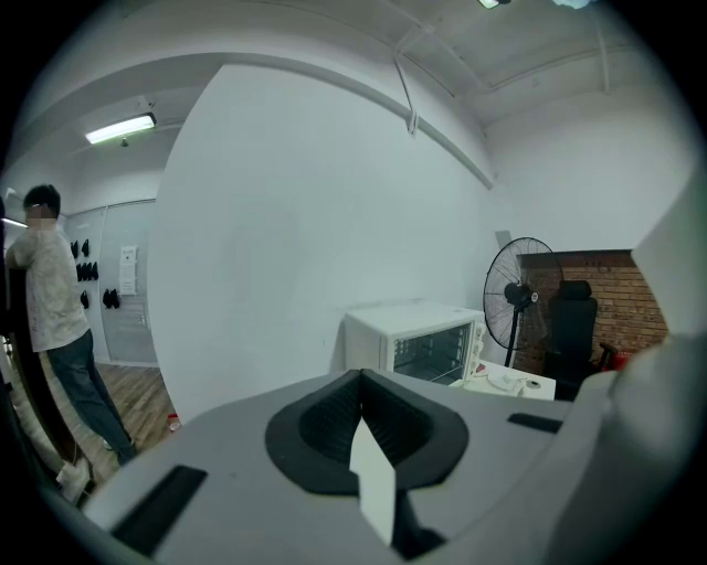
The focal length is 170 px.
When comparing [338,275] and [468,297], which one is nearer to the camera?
[338,275]

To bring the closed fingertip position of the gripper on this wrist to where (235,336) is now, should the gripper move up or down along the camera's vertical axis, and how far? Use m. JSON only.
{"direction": "down", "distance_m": 0.097}

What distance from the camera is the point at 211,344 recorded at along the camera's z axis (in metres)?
0.369

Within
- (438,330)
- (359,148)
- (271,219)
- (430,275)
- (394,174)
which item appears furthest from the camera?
(430,275)

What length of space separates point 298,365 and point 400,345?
0.416 meters

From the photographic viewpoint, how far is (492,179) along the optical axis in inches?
48.51

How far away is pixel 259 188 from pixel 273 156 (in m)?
0.129

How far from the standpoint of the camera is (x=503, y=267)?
85.4cm

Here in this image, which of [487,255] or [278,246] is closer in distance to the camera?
[278,246]

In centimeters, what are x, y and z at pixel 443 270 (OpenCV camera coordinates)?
(48.3, -7.1, 85.0)

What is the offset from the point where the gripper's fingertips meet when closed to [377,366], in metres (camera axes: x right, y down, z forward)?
(0.043, 0.143, 0.256)

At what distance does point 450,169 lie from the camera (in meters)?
0.909

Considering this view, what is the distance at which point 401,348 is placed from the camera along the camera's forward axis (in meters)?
0.676

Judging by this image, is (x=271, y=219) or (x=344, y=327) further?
(x=344, y=327)

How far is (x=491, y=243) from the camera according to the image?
1239 millimetres

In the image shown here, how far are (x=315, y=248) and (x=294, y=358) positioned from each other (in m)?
0.359

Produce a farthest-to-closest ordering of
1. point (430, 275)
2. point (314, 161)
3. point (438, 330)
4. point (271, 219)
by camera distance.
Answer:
point (430, 275)
point (314, 161)
point (271, 219)
point (438, 330)

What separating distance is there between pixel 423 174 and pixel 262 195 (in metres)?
0.798

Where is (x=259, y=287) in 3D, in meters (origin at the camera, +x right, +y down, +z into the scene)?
(-0.277, 0.011, 0.440)

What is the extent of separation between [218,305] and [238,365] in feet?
0.619

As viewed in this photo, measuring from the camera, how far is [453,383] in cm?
47.5

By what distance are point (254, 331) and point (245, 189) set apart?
42.4 cm

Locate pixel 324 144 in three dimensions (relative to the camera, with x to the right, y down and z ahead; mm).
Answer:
(-116, -522, 508)

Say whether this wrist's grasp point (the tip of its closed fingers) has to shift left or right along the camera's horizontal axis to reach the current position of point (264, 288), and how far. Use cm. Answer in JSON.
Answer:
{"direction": "left", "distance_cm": 27.1}

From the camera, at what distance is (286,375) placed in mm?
478

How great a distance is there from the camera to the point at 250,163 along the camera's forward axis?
0.399 m

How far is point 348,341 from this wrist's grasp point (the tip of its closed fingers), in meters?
0.448
